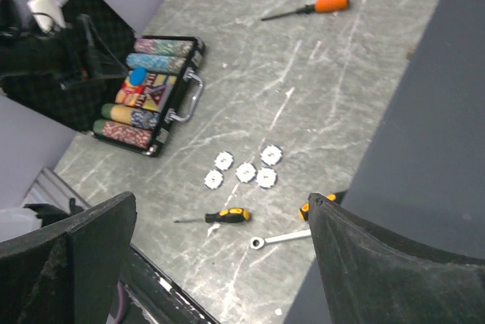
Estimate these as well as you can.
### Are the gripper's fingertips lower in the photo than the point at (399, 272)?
Nope.

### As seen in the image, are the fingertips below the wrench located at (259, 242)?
Nope.

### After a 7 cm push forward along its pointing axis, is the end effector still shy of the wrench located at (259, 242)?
Yep.

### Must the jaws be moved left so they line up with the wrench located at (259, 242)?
Nope.

